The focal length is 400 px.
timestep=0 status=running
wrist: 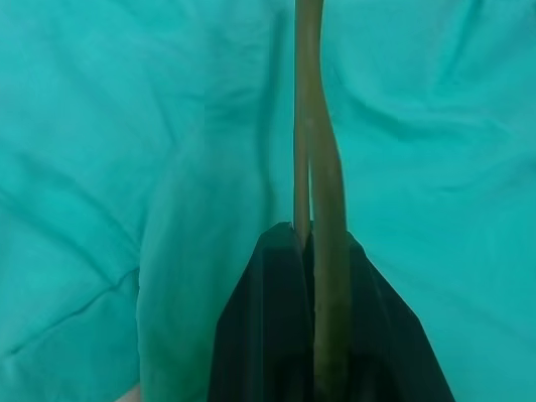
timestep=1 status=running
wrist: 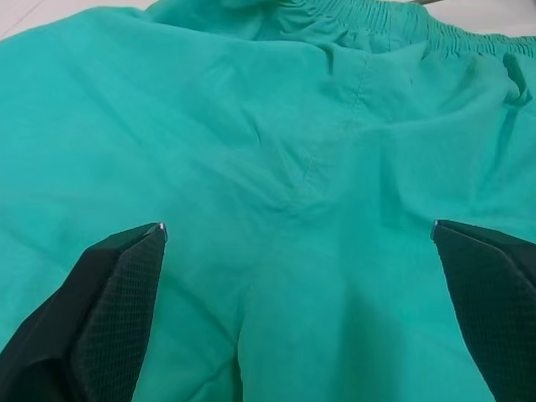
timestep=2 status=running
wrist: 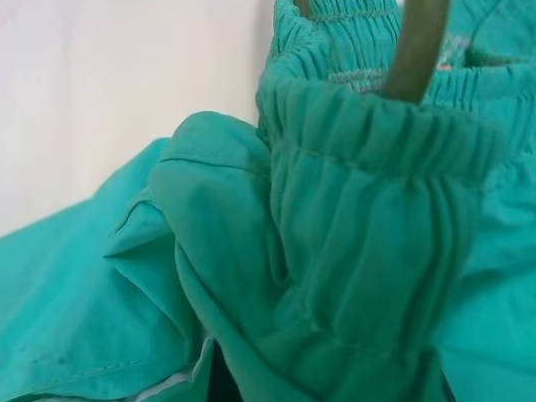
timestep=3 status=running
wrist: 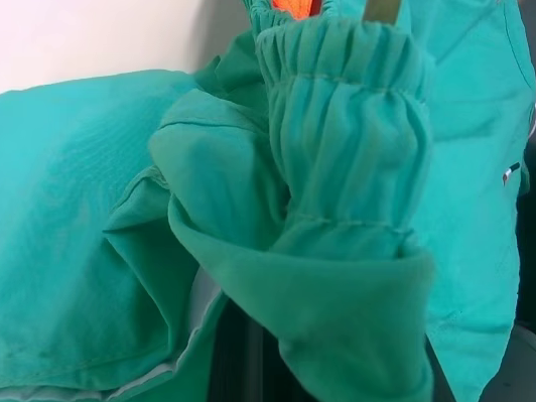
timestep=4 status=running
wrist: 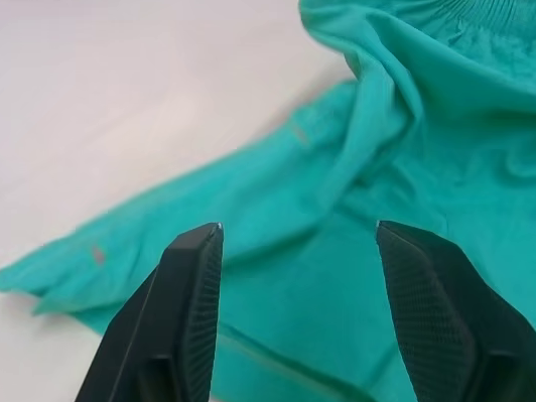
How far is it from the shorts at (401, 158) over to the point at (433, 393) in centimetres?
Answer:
About 18.2 cm.
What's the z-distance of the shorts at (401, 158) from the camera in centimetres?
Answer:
It's 23.6 cm away.
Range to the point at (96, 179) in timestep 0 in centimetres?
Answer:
Roughly 14.3 cm.
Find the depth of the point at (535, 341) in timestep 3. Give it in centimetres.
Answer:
Somewhere near 28.4 cm.
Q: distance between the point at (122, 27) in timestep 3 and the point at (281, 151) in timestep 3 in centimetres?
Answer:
It comes to 17.1 cm.
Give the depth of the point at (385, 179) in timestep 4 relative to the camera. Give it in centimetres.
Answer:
Somewhere near 23.1 cm.
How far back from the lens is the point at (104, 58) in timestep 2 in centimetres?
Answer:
Somewhere near 24.1 cm.
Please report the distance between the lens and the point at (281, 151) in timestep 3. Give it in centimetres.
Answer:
Roughly 6.5 cm.
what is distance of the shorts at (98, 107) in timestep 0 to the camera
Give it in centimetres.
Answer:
It's roughly 15.6 cm from the lens.
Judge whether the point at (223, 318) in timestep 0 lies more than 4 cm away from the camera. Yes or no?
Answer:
yes
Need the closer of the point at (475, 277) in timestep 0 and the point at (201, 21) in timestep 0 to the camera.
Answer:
Closer: the point at (475, 277) in timestep 0
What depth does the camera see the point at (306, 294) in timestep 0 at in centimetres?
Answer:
The camera is 6.7 cm from the point at (306, 294) in timestep 0.
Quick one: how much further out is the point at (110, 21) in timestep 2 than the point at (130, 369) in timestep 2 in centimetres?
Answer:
Close to 16.4 cm.
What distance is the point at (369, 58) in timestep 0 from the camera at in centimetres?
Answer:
It's 16.2 cm away.
